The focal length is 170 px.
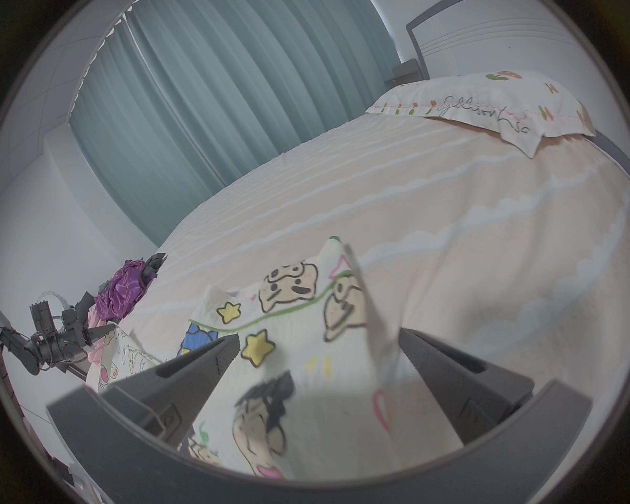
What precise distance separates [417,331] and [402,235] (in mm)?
70

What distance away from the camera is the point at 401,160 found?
0.645 feet

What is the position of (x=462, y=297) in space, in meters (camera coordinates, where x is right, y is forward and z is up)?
(0.075, 0.068, -0.023)

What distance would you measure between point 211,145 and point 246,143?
12.06 inches

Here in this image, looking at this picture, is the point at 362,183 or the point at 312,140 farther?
the point at 312,140

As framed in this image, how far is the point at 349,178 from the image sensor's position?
8.71 inches

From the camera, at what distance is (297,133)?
106.6cm

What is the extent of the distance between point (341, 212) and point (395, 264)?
3.48 inches

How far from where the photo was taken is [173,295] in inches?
9.29

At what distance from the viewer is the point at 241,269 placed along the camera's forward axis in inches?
7.18

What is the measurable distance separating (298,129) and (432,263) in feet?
4.316

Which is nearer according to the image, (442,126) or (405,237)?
(405,237)

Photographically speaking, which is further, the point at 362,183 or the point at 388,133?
the point at 388,133

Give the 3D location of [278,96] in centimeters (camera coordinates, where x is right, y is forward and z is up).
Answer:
(-24.9, 88.9, 105.5)

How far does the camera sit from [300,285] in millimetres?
114

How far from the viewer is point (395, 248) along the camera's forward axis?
10.9cm

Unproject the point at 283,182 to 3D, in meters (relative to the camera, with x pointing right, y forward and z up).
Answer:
(-0.073, 0.367, 0.157)

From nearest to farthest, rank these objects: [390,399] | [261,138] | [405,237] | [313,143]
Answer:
[390,399]
[405,237]
[313,143]
[261,138]

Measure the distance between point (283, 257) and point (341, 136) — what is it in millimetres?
526

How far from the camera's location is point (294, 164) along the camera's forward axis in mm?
467

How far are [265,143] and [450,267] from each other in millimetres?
1386

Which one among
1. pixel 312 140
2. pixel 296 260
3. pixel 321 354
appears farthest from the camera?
pixel 312 140

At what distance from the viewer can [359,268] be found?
0.112 meters
